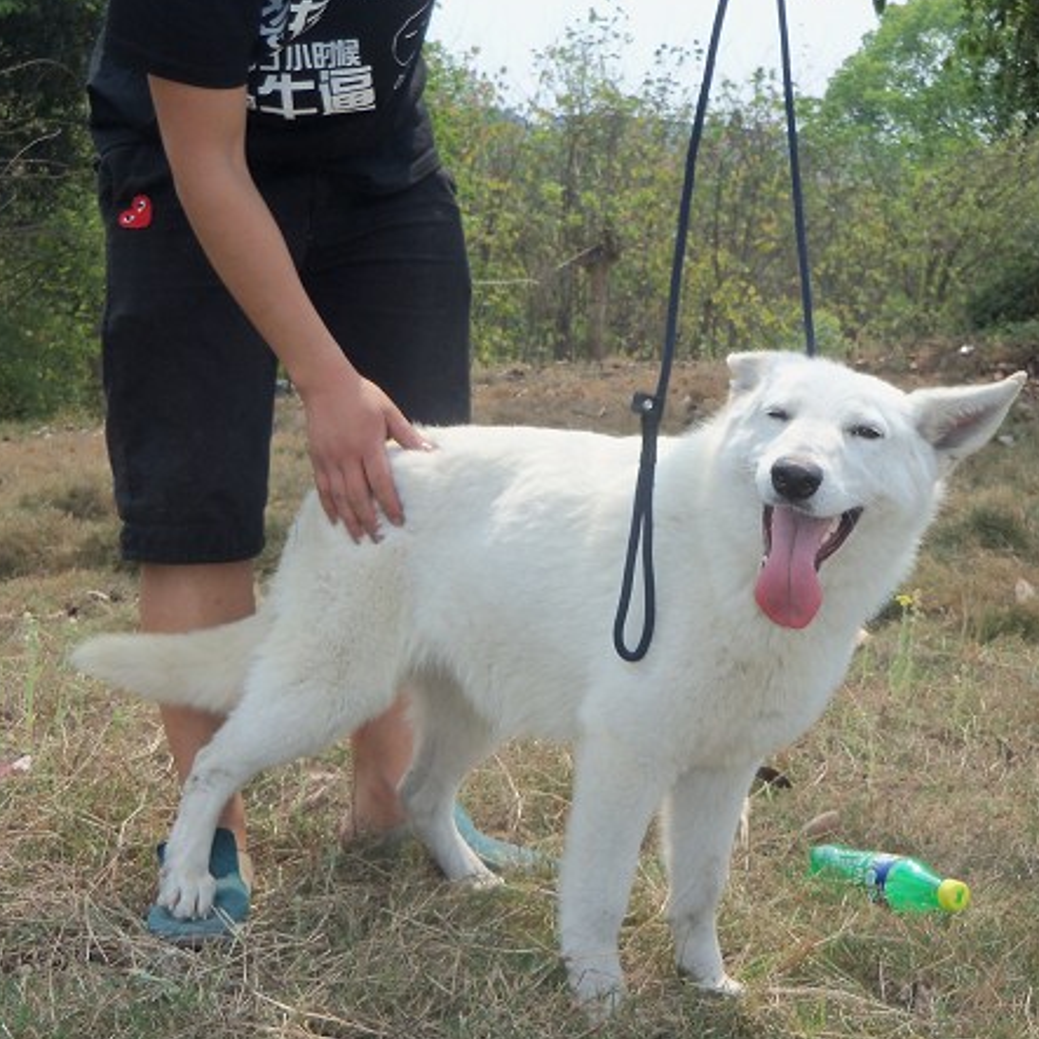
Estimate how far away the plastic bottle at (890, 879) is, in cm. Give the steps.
Edge pixels: (815, 846), (963, 910)
True size ≈ 31.8 cm
Apparent size = √((963 − 815)² + (910 − 846)²) = 161 px
Focal length ≈ 1590 px
Distance from the camera = focal length × true size / apparent size = 1590 × 31.8 / 161 = 314.0 cm
